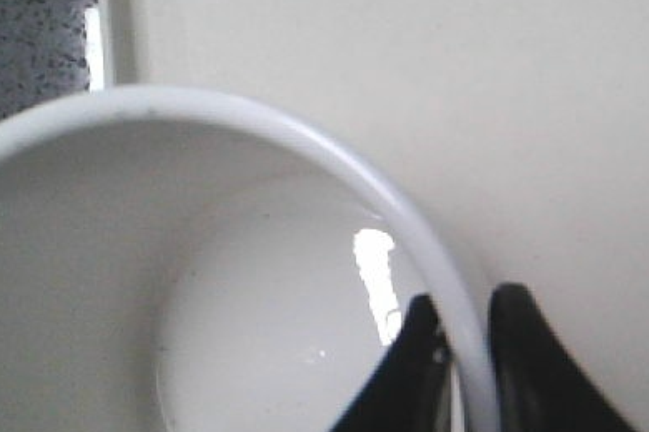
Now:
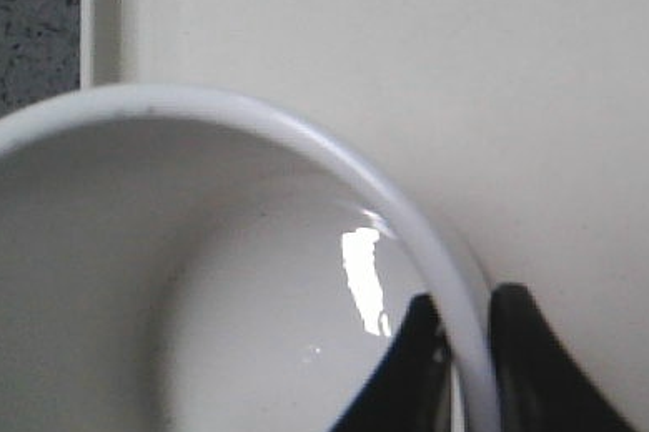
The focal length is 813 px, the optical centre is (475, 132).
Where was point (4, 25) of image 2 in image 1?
[29, 59]
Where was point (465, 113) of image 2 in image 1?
[441, 109]
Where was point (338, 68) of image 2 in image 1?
[329, 77]
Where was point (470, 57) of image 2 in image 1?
[442, 60]
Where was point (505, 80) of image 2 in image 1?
[474, 78]
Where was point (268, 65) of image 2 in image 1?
[267, 78]
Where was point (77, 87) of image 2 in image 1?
hidden
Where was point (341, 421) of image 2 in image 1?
on the gripper
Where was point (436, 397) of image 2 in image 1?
on the gripper
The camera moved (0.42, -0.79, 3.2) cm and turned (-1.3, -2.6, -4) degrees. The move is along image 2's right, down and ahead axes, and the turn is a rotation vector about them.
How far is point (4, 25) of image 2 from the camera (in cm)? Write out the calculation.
In image 1: (29, 59)
Lens distortion: small
With the camera's turn undone = (29, 59) rotated by (1.3, 2.6, 4) degrees = (81, 13)
Disparity in x = 81 - 4 = 77 px
Pixels from centre = 81 - 475 = -394 px
Depth = (focal length * move right - pixels from centre * move ahead) / disparity = (813 * 0.42 - (-394) * 3.2) / 77 = (341.46 - (-1260.8)) / 77 = 1602.26 / 77 = 20.8 cm
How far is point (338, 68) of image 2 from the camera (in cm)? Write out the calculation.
In image 1: (329, 77)
Lens distortion: small
With the camera's turn undone = (329, 77) rotated by (1.3, 2.6, 4) degrees = (371, 50)
Disparity in x = 371 - 338 = 33 px
Pixels from centre = 371 - 475 = -104 px
Depth = (focal length * move right - pixels from centre * move ahead) / disparity = (813 * 0.42 - (-104) * 3.2) / 33 = (341.46 - (-332.8)) / 33 = 674.26 / 33 = 20.4 cm
